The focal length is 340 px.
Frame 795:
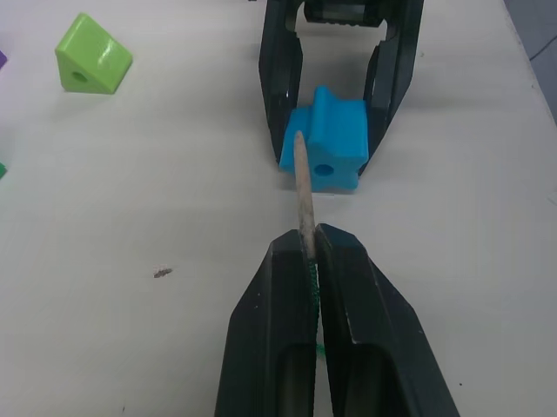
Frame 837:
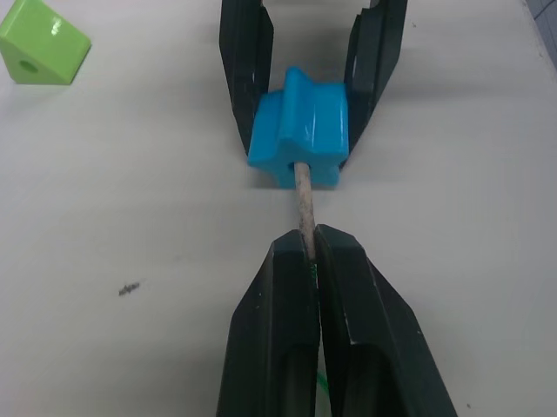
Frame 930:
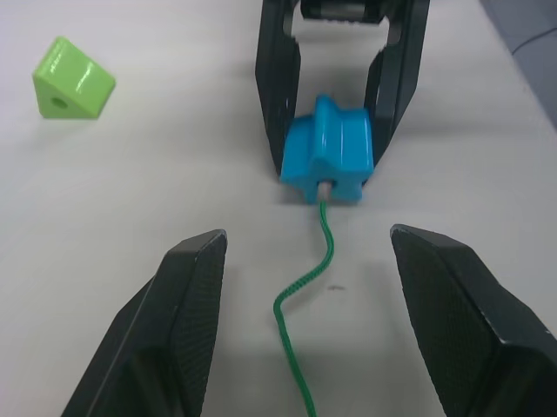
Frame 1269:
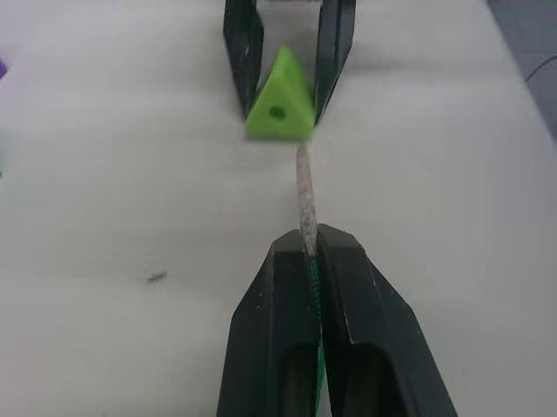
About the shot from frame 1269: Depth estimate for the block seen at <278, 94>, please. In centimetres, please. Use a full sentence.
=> From where the picture was taken, the block seen at <278, 94> is about 14.8 centimetres away.
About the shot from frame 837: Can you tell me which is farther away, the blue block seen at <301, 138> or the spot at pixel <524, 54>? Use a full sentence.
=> When the blue block seen at <301, 138> and the spot at pixel <524, 54> are compared by camera distance, the farther is the spot at pixel <524, 54>.
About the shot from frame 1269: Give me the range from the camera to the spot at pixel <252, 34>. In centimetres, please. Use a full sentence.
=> The spot at pixel <252, 34> lies at roughly 15.9 centimetres from the camera.
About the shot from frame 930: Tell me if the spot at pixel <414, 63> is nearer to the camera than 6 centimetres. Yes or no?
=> no
